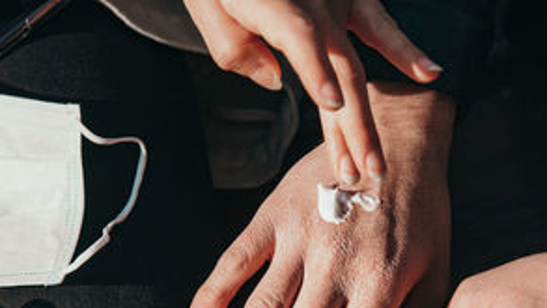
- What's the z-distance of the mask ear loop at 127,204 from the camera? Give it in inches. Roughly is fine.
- Approximately 24 inches.
